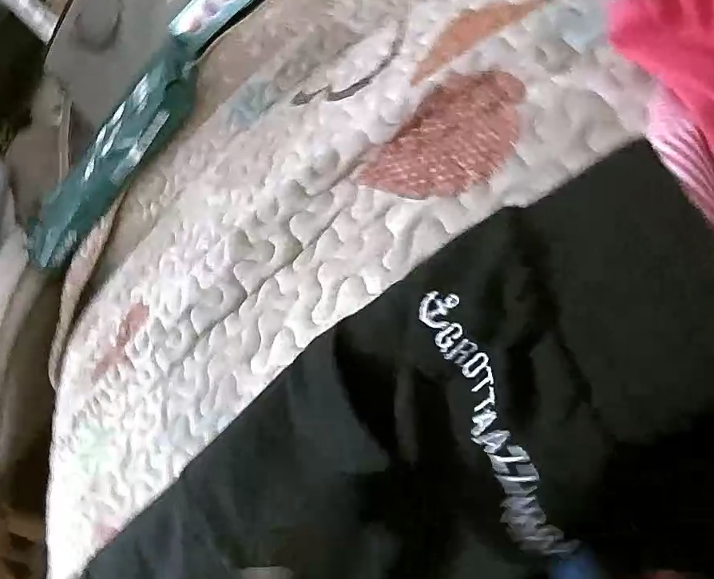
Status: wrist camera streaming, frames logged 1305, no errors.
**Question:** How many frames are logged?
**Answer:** 1305 frames

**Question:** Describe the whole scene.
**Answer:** A pale, wavy-stitched quilt with reddish and orange shapes runs across the view, with black fabric bearing white lettering and an anchor in front of it. Something bright pink is at the upper right, and a shiny teal package-like object is at the upper left. The image is somewhat blurry and tilted.

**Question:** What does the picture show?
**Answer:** A black piece of fabric with white embroidered lettering and an anchor lies on a pale quilted cover with colored shapes.

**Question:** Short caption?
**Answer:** Black embroidered fabric on a quilt

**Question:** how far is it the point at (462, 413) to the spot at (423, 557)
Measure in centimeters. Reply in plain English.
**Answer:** The distance from the point at (462, 413) to the spot at (423, 557) is 4.7 cm.

